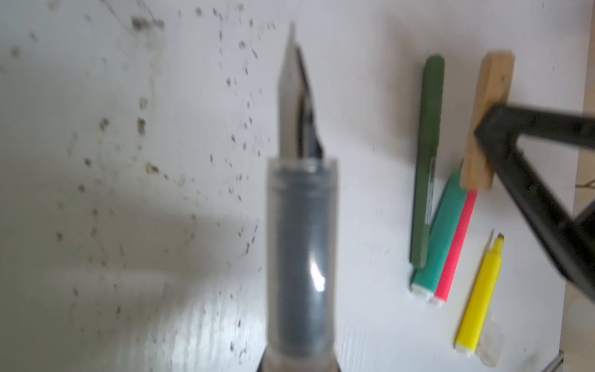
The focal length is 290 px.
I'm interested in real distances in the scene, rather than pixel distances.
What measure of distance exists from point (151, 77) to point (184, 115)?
0.015m

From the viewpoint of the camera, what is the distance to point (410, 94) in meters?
0.195

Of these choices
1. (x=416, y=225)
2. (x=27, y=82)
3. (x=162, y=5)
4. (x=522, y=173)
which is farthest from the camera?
(x=416, y=225)

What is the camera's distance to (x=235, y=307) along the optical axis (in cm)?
12.2

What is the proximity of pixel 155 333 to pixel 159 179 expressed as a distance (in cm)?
5.2

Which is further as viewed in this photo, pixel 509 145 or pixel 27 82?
pixel 509 145

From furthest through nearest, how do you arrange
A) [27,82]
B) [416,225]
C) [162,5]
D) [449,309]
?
[449,309]
[416,225]
[162,5]
[27,82]

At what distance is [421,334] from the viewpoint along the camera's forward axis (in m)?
0.219

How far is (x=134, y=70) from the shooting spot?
97 millimetres

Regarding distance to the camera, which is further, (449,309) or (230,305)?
(449,309)

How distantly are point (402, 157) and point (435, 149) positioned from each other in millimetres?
26

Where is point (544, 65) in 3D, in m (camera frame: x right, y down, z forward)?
(0.327, -0.149, 0.390)

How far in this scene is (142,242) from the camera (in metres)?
0.100

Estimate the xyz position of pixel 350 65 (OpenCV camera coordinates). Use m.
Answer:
(0.028, -0.060, 0.158)

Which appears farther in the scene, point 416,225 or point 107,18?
point 416,225

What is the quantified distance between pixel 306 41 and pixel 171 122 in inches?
2.90

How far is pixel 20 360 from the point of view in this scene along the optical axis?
8.1 centimetres

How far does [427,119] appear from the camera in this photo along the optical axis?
19.8 cm

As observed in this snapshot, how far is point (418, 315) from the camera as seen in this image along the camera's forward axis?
0.702 feet

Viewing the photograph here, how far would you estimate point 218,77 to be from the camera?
0.114 metres

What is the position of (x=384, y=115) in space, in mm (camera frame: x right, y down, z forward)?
(53, -40, 178)

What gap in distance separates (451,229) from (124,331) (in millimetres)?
211

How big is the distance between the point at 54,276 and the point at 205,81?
77mm
